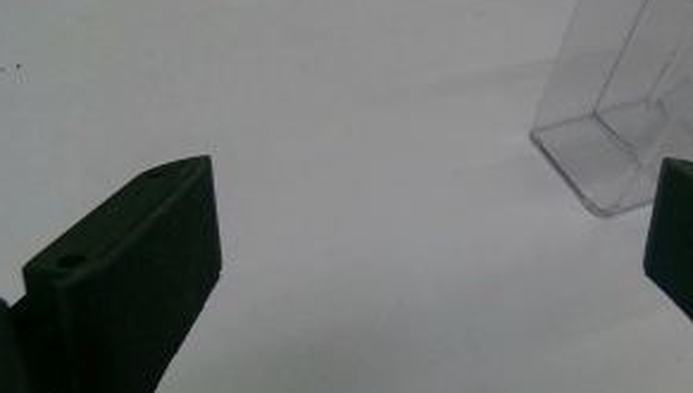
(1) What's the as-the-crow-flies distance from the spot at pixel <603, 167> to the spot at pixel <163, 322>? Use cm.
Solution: 19.3 cm
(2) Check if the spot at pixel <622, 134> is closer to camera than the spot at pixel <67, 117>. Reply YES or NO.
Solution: YES
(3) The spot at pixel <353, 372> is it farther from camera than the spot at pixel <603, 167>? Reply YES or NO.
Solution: NO
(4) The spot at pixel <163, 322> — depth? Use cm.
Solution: 8.4 cm
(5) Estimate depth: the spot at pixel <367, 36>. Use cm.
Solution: 30.2 cm
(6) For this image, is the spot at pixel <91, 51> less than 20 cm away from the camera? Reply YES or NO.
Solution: NO
